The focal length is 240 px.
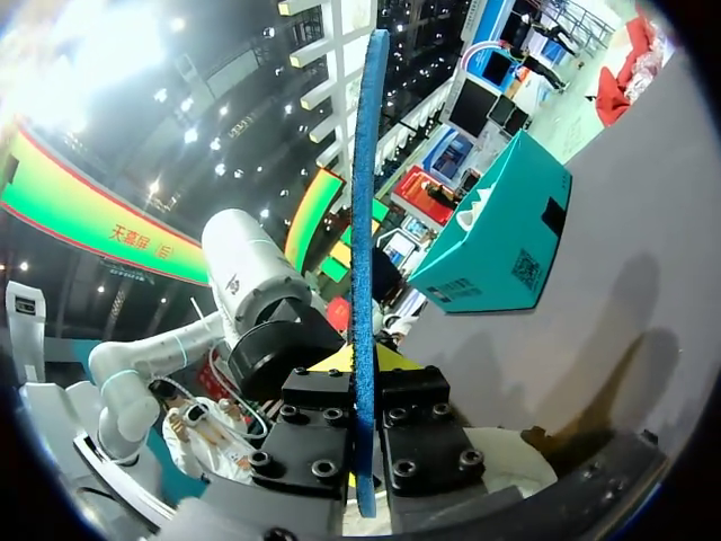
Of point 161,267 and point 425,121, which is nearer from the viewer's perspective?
point 161,267

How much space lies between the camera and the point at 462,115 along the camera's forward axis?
228.03 inches

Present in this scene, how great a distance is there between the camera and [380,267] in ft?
21.515

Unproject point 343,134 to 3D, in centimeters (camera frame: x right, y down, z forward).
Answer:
(-66.9, -413.6, 711.2)

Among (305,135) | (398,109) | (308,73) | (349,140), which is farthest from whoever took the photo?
(398,109)

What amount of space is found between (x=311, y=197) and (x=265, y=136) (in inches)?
109.47

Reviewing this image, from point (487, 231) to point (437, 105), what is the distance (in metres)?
10.500

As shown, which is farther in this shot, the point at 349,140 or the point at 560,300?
the point at 349,140

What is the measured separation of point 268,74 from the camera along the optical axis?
13.785 ft

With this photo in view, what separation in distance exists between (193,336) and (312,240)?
8.029 metres

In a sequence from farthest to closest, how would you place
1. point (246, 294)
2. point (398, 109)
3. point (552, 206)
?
1. point (398, 109)
2. point (552, 206)
3. point (246, 294)

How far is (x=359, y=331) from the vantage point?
0.081 meters

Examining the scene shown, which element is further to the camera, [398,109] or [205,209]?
[398,109]

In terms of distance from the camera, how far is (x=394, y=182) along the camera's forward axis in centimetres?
854.9

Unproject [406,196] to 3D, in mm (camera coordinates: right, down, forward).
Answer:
(1447, -2141, 7797)

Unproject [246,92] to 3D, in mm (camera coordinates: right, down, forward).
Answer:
(-2794, -3983, 4163)

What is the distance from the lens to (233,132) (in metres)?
4.666

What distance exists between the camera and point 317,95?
5.315 m

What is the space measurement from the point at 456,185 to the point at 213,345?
8145 millimetres

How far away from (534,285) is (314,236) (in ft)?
27.429

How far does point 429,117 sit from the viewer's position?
27.005 ft

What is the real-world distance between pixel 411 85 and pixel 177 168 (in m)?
8.916

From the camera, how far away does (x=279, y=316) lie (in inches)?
7.56
